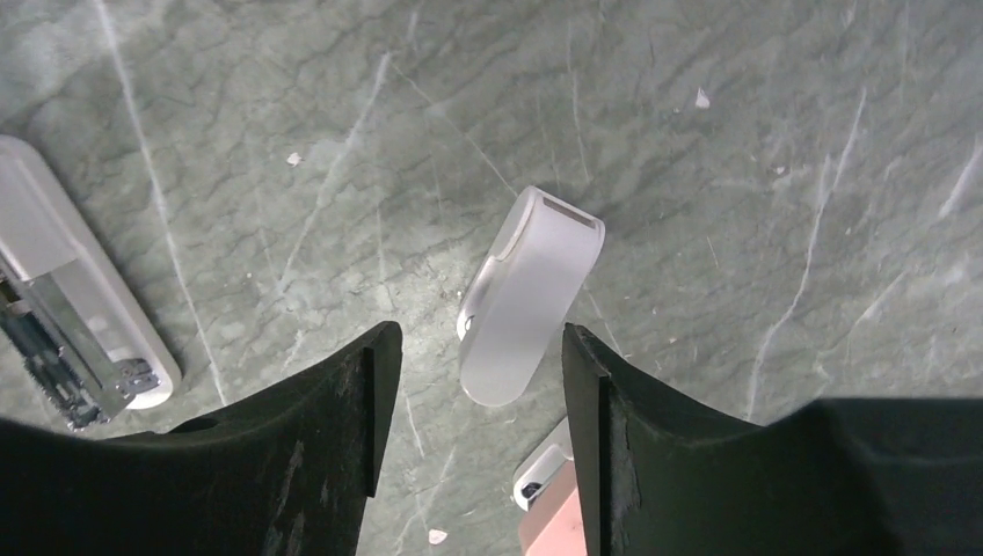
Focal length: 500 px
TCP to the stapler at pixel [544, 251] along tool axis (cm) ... 1.9
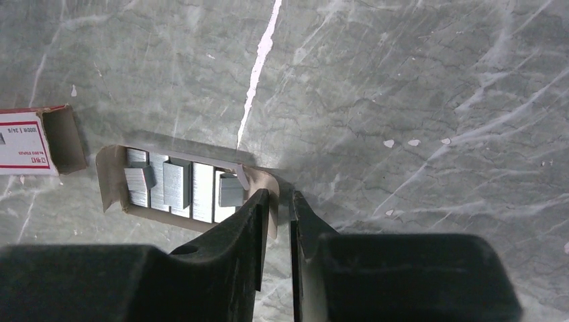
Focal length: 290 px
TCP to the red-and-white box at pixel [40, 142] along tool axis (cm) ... 2.7
